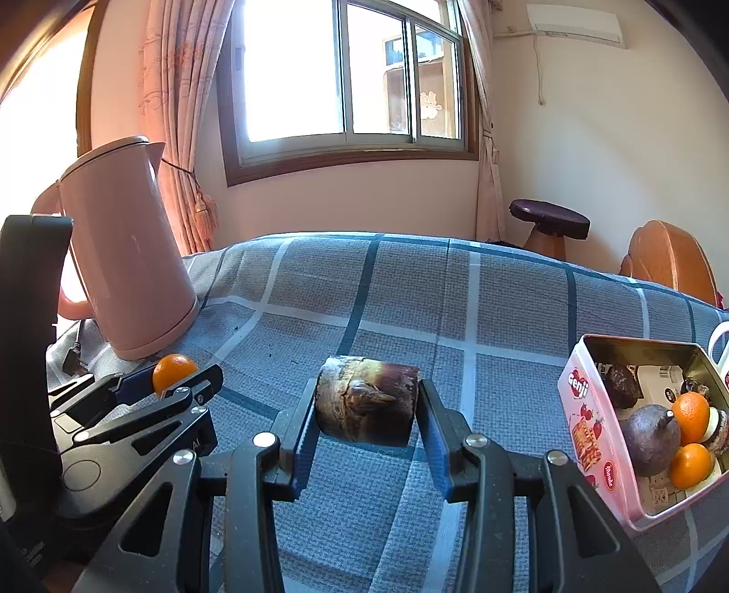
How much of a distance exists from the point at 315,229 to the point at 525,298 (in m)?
1.115

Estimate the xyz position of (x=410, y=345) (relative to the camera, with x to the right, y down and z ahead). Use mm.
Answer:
(37, 26, 234)

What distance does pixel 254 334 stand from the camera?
0.256 metres

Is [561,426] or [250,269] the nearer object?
[561,426]

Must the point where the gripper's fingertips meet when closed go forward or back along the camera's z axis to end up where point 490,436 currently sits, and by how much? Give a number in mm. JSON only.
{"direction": "forward", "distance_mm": 31}

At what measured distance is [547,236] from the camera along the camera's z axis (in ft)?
5.094

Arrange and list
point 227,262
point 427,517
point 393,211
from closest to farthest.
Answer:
point 427,517 < point 227,262 < point 393,211

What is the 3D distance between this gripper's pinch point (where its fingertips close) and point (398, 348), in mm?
107

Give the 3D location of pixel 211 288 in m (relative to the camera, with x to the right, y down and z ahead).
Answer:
(-0.202, -0.033, 0.321)

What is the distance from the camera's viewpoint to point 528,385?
7.58 inches

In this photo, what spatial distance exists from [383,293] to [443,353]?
82 mm

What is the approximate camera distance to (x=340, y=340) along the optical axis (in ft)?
0.802

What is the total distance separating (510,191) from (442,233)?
0.871m

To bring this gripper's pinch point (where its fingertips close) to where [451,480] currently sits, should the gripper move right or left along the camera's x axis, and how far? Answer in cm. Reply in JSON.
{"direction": "right", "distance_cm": 2.2}

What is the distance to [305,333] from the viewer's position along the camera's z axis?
0.255m

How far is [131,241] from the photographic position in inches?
7.88

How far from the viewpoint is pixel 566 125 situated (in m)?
1.387

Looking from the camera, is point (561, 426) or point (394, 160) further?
point (394, 160)

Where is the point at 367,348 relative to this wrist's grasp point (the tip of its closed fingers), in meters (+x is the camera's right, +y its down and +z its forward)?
(-0.002, -0.008, 0.107)

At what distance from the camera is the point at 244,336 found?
252 millimetres

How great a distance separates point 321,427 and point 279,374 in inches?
5.13

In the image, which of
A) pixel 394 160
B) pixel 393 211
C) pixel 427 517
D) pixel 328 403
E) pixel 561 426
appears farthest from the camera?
pixel 393 211

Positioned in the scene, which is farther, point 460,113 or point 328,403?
point 460,113

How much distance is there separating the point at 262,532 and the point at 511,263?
10.99 inches

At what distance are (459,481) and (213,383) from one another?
14.9cm

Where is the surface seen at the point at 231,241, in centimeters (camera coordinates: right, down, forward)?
(-52.6, -28.3, 96.9)

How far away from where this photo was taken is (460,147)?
1.772 metres
